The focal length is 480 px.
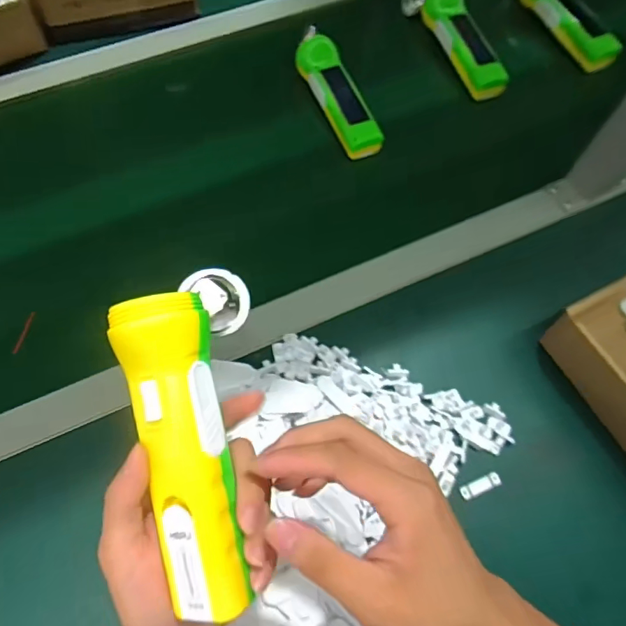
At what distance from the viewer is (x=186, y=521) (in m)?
0.231

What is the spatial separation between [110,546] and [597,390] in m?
0.413

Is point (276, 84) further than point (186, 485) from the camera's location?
Yes

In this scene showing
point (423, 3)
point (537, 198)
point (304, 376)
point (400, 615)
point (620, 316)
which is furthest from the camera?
point (423, 3)

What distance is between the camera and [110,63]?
0.668 m

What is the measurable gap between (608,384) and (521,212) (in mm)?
212

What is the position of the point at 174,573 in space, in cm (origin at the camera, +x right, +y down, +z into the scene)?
(-7.0, 13.1, 23.5)

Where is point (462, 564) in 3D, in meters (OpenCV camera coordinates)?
(0.073, 0.124, 0.237)

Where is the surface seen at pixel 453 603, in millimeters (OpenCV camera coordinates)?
(67, 140, 230)

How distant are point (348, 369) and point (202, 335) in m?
0.231

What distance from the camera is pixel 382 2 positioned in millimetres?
757

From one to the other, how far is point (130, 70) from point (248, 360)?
0.488m

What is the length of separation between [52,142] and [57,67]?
0.098 meters

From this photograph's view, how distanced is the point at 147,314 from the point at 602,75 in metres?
0.663

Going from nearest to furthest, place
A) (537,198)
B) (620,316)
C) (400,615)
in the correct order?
(400,615), (620,316), (537,198)

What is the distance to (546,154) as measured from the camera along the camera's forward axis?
2.248 feet

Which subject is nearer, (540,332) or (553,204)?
(540,332)

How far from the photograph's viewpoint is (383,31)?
0.783 metres

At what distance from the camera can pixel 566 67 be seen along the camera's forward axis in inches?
26.14

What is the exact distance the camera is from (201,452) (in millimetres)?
233

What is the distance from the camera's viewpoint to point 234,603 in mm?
230

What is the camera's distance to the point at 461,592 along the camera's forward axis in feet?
0.764

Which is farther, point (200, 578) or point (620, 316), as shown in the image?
point (620, 316)
